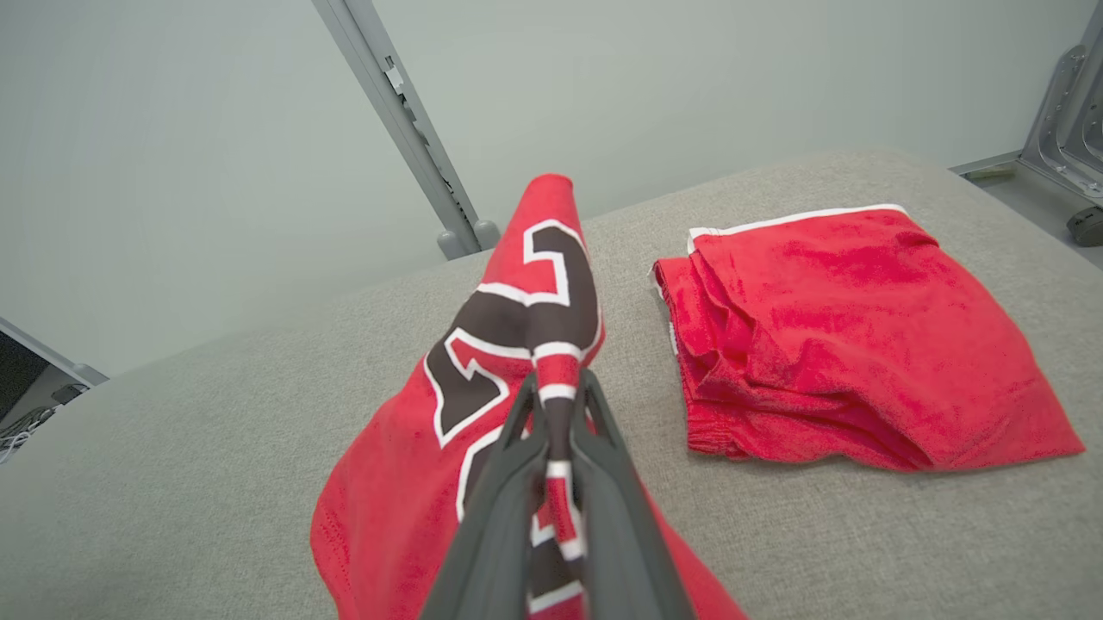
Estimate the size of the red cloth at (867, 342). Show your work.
Physical size ~ 14.6 cm
Edge pixels: (680, 366), (1015, 325)
Size in pixels = sqrt((1015 - 680)**2 + (366 - 325)**2) = 337 px
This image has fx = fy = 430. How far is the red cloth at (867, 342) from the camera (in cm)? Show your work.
Distance from the camera = focal length * physical size / size in pixels = 430 * 14.6 / 337 = 18.6 cm
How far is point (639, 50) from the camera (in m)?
0.572
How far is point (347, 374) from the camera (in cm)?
33.9
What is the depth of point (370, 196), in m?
0.703
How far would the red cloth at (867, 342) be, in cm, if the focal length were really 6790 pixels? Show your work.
Distance from the camera = focal length * physical size / size in pixels = 6790 * 14.6 / 337 = 294.2 cm
